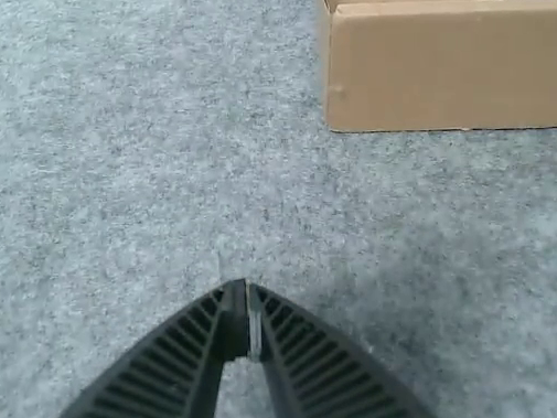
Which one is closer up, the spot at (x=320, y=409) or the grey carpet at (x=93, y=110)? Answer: spot at (x=320, y=409)
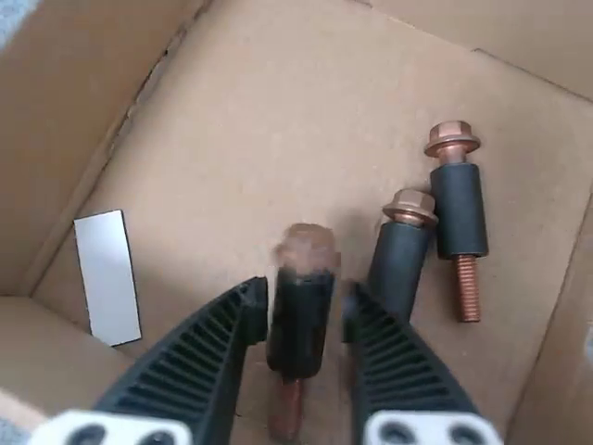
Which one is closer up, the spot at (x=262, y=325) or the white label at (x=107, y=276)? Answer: spot at (x=262, y=325)
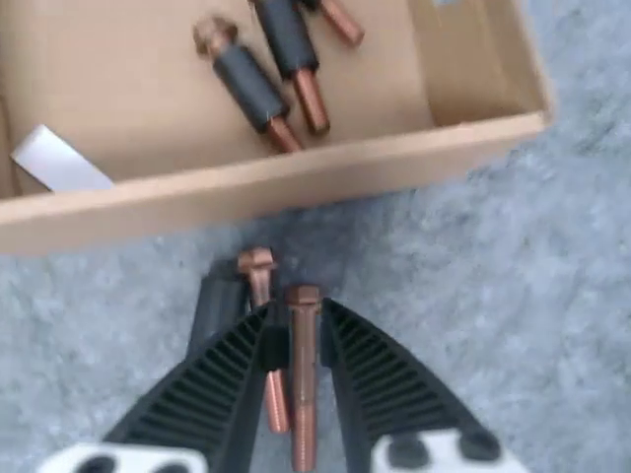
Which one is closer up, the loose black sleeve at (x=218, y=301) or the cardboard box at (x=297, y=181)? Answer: cardboard box
